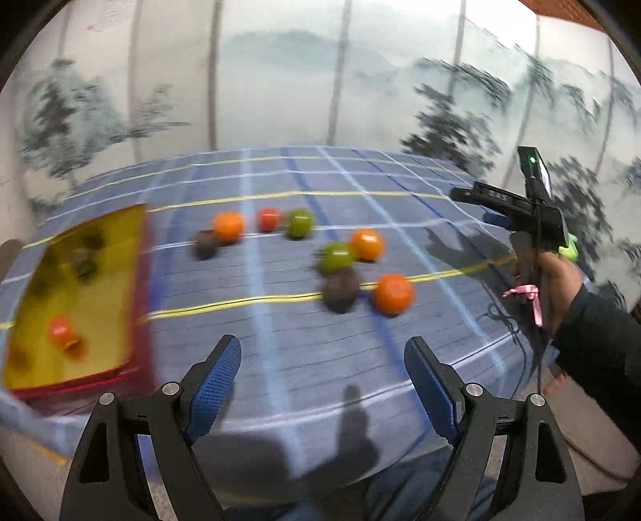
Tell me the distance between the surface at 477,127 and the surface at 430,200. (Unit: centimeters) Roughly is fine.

Best guess: 87 cm.

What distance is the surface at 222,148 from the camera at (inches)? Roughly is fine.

Around 34 in.

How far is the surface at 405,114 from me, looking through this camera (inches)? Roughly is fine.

34 in from the camera.

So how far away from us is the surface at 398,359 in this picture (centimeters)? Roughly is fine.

Close to 19 cm.

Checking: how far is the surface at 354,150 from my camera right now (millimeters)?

That's 680 mm.

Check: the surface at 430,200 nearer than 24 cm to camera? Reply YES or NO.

NO

